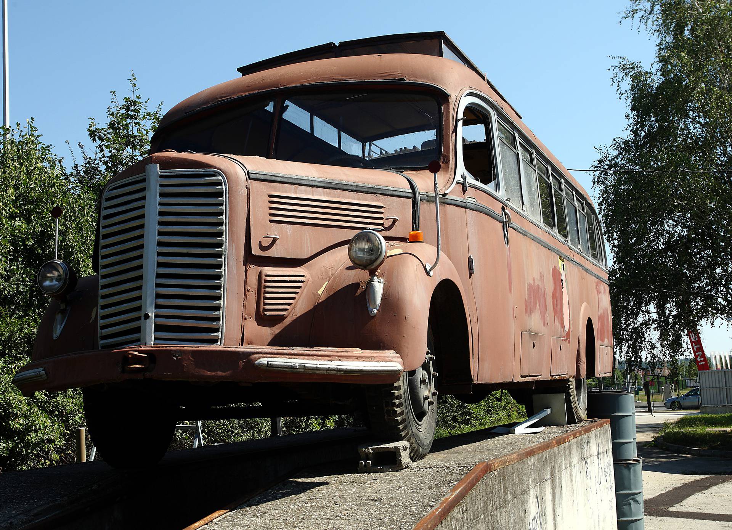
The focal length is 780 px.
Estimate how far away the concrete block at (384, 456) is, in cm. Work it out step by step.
Edges: (358, 466), (411, 460)
Physical size ≈ 32.1 cm
Size in the image = √((411 - 358)² + (466 - 460)²) = 53 px
Depth = focal length × physical size / size in the image = 780 × 32.1 / 53 = 472.4 cm
